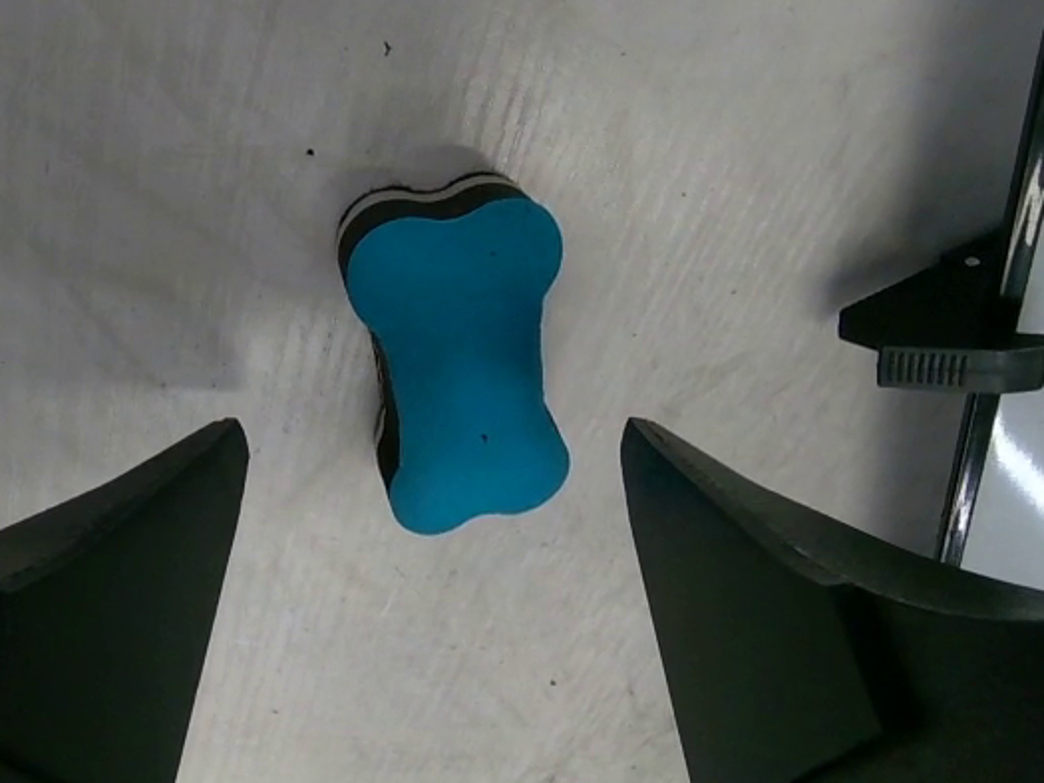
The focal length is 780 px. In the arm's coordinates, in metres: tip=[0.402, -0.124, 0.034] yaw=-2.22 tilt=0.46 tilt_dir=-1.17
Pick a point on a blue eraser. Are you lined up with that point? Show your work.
Blue eraser: at (450, 267)
Spot straight below the gripper: (427, 422)
Gap right in the image ≈ 0.004 m
Gap up in the image ≈ 0.032 m
Image right, in the arm's axes = (cos(yaw), sin(yaw)) = (cos(-2.22), sin(-2.22)) = (-0.605, -0.797)
Image up, in the arm's axes = (-sin(yaw), cos(yaw)) = (0.797, -0.605)
Move = gap right * image right + gap up * image up = 0.004 * (-0.605, -0.797) + 0.032 * (0.797, -0.605) = (0.023, -0.023) m
New position = tip + move = (0.402, -0.124) + (0.023, -0.023) = (0.425, -0.147) m
Length of the move = sqrt(0.023^2 + (-0.023)^2) = 0.033 m
Lined up (within 0.02 m)? 0.033 >= 0.02, so no
